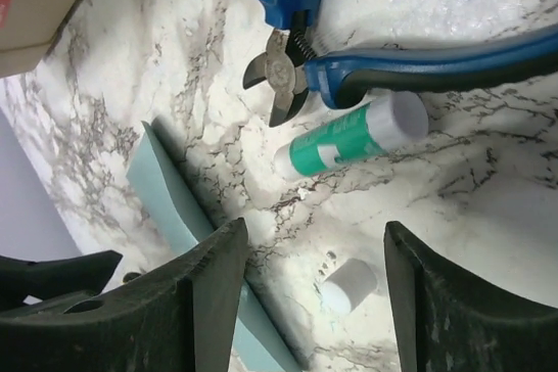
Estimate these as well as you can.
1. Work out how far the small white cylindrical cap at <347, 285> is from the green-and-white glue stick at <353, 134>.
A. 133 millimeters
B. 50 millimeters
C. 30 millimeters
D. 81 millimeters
D
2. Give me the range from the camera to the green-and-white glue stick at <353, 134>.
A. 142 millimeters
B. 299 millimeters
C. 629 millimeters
A
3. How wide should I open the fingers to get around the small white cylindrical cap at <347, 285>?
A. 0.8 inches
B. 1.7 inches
A
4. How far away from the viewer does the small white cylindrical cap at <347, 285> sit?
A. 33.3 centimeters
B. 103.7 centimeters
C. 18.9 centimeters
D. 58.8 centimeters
C
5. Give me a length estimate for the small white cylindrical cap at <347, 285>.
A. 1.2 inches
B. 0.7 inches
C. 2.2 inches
A
